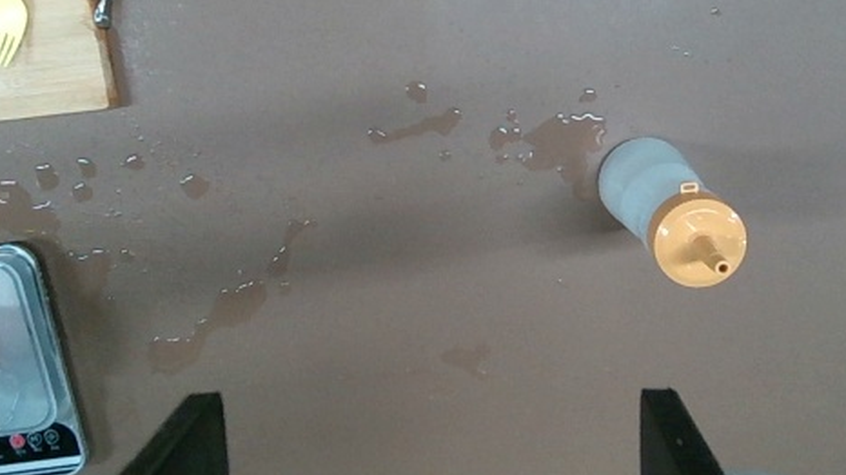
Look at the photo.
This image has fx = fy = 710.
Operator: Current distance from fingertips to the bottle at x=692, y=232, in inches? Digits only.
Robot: 10.4
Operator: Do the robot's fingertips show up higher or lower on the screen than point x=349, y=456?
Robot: higher
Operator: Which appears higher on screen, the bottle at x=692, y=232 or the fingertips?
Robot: the bottle at x=692, y=232
